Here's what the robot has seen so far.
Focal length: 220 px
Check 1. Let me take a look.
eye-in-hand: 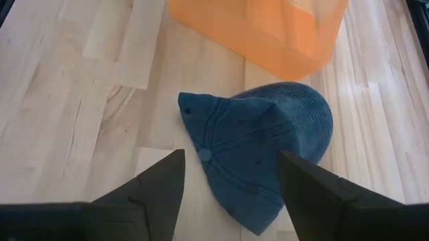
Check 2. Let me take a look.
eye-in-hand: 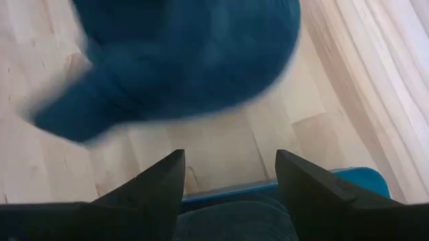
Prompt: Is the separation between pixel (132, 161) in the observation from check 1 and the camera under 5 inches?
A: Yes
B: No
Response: B

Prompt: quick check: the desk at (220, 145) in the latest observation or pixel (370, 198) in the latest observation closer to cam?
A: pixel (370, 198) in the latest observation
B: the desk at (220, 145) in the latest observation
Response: A

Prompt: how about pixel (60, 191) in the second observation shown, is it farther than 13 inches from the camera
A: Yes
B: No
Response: B

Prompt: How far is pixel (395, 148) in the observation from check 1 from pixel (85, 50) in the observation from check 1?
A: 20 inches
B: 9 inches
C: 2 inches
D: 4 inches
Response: A

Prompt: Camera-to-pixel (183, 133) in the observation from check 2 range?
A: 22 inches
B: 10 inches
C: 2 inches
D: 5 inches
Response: B

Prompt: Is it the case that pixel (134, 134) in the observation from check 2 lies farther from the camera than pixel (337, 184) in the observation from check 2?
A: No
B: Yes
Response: B

